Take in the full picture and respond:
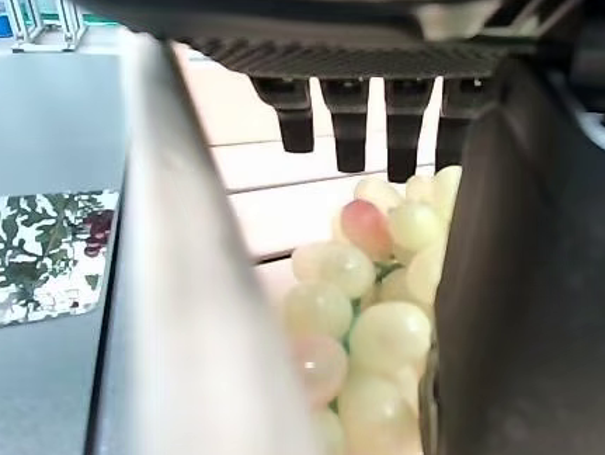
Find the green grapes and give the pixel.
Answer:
(364, 327)

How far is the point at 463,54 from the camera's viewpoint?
2.33 inches

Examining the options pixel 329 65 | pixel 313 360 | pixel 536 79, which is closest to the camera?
pixel 536 79

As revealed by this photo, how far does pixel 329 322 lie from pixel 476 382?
0.240ft

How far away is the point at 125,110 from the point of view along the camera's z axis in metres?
0.351

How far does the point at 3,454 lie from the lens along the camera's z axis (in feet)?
0.453

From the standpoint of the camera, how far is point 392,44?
5.8 centimetres

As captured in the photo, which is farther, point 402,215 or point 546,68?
point 402,215

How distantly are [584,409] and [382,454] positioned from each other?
0.245ft

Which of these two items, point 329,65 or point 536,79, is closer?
point 536,79

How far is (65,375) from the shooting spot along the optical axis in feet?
0.527

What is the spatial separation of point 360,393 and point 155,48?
0.335ft

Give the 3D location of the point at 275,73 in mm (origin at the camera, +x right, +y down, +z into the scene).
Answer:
(-5, -29, 82)

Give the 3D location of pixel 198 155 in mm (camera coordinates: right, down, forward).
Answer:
(-21, -15, 91)

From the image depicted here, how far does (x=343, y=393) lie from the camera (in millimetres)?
125

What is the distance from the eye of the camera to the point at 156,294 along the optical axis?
82mm

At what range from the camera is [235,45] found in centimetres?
6.9

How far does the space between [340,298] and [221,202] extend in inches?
2.53
